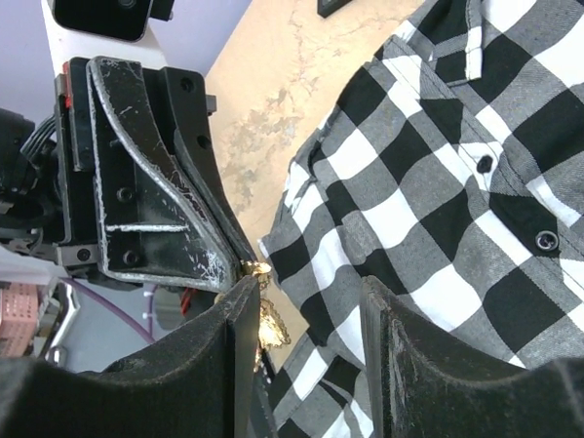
Tell me the sideways distance I'd have to cover to line up with the shirt at [503, 178]. -> 4.7 inches right.
In the direction the gripper is pointing, how far off is the shirt at [503, 178]? -> Roughly 4.4 inches.
